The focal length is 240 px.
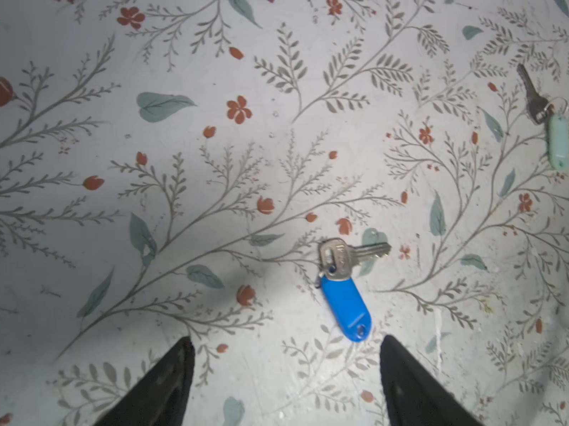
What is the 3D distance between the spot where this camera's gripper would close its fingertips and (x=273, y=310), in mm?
56

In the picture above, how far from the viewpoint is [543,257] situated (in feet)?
0.655

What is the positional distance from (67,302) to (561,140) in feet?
1.267

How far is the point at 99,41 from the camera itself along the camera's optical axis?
14.2cm

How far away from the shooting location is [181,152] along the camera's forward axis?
14.6cm

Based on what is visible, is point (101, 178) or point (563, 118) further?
point (563, 118)

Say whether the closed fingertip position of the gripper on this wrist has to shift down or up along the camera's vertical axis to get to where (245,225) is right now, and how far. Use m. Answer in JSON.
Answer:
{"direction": "up", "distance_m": 0.043}

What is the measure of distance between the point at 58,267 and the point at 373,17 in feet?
0.852

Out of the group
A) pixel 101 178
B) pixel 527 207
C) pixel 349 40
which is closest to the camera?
pixel 101 178

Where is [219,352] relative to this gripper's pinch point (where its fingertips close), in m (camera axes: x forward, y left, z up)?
(0.046, 0.038, -0.025)

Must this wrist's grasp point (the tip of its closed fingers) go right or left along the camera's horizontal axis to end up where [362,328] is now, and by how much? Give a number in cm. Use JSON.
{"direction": "right", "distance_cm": 5.2}

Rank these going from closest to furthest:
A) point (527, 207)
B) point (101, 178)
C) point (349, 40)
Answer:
point (101, 178) → point (349, 40) → point (527, 207)

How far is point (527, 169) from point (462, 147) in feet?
0.226

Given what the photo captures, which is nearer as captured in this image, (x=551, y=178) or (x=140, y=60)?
(x=140, y=60)

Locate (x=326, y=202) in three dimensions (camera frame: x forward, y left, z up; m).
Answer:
(0.163, -0.029, 0.007)

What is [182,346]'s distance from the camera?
0.087 meters

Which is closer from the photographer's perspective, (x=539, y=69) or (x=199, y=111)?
(x=199, y=111)

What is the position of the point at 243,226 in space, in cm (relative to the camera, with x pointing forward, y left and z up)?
(15.0, 2.5, -0.8)

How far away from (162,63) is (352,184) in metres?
0.142

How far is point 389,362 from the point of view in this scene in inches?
3.36

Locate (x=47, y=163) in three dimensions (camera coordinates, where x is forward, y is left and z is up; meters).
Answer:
(0.131, 0.129, 0.025)

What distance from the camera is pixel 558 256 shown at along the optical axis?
20.3cm

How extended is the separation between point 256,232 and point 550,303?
0.249m

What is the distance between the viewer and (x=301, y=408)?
0.147m

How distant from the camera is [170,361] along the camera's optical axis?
79 millimetres

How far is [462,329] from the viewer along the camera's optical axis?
0.177 m

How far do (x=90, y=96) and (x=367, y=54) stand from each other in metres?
0.187
